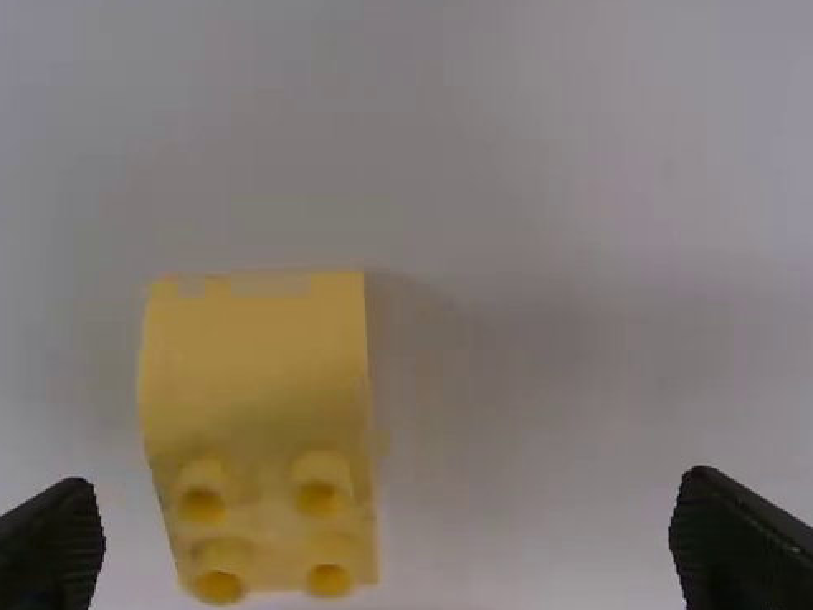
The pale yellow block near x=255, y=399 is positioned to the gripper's left.
